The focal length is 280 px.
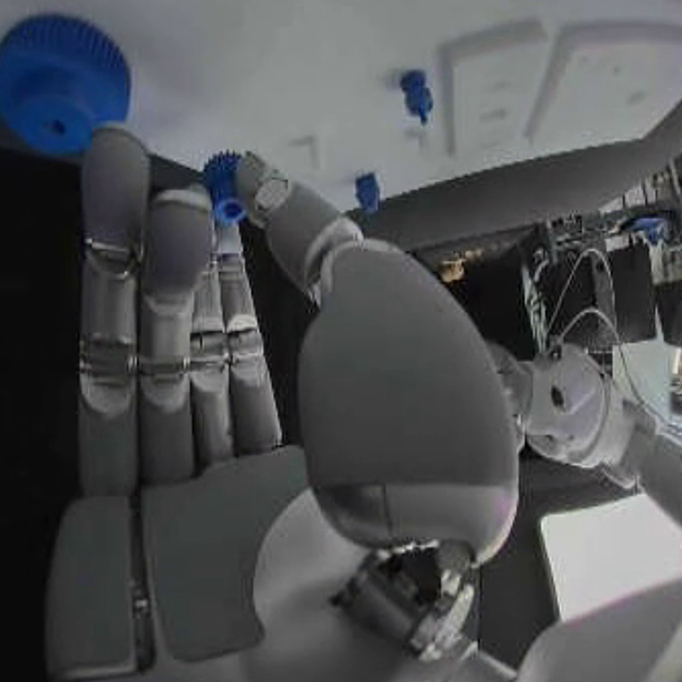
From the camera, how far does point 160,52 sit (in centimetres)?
6.4

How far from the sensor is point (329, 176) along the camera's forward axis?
0.210 metres

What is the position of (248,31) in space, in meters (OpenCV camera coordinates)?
(-0.030, -0.091, 0.071)

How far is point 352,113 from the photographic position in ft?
0.442

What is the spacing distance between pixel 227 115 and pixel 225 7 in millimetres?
58

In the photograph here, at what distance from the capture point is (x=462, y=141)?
168 millimetres

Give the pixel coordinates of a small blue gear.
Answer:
(223, 178)

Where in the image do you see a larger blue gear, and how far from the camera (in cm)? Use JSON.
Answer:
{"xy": [60, 78], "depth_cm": 3.8}

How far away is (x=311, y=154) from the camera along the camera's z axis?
0.558 ft

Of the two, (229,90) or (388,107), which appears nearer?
(229,90)

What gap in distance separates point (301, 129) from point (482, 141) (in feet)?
0.438

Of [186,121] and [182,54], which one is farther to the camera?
[186,121]

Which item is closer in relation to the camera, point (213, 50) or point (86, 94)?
point (86, 94)

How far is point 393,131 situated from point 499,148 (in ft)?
0.324

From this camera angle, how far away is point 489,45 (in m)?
0.087

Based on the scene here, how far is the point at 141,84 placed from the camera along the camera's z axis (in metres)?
0.074

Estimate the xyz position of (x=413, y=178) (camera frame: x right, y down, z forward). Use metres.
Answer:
(0.072, -0.118, 0.238)

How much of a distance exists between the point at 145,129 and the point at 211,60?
5.4cm

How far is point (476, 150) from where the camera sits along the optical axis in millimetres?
182
